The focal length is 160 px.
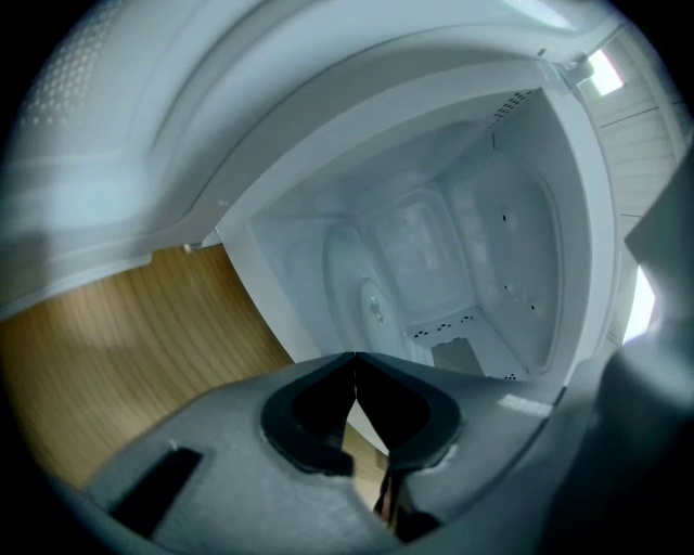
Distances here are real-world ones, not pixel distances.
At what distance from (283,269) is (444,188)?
0.280 m

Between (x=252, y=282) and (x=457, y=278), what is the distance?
0.333m

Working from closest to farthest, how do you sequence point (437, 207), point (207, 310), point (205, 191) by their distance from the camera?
1. point (205, 191)
2. point (207, 310)
3. point (437, 207)

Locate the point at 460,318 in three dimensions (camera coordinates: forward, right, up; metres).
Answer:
(0.290, 0.226, -0.085)

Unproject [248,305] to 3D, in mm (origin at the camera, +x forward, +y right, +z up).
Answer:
(108, -73, -21)

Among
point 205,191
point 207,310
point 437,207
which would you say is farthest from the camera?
point 437,207

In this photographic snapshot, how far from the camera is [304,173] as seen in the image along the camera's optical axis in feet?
0.223

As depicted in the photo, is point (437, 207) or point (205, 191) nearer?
point (205, 191)

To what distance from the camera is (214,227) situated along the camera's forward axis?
76 millimetres

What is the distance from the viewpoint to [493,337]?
0.210 metres

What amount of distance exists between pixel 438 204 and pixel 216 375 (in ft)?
1.160

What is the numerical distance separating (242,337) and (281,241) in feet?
0.232

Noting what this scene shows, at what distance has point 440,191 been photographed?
24.4 cm

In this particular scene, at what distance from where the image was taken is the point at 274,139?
4.6 centimetres

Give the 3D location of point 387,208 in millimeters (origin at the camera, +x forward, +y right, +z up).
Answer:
(286, 72, 125)

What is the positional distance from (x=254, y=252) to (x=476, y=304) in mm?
374

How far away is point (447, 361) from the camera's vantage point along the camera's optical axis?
23.1cm

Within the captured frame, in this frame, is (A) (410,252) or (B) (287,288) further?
(A) (410,252)

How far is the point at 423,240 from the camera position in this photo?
287 mm

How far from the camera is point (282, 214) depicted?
0.101 meters

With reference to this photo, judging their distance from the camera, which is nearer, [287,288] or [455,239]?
[287,288]

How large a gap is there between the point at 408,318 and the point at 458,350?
0.124 m

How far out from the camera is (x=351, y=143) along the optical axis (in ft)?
0.200
